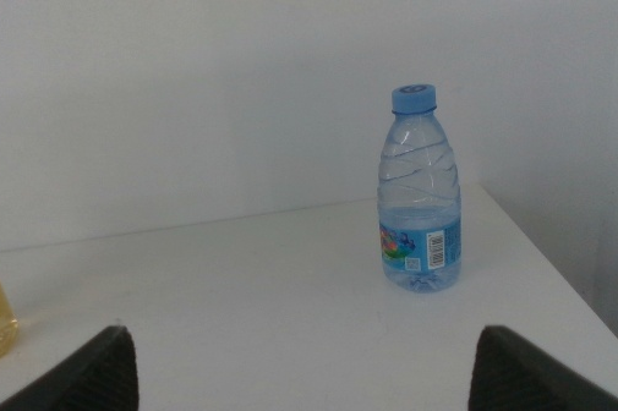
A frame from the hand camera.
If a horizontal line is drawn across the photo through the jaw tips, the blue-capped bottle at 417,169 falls above it.
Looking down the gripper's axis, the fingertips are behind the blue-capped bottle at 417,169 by 11.6 in.
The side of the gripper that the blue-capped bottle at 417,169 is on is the right.
